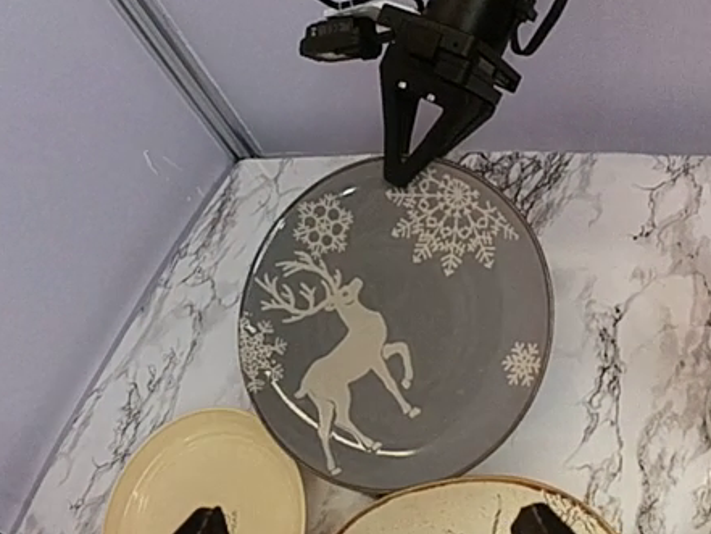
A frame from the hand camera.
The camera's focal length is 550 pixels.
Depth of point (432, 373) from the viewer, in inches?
12.4 in.
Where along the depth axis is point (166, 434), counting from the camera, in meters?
0.426 m.
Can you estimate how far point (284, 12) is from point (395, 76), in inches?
10.4 in.
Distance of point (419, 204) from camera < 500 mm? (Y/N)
Y.
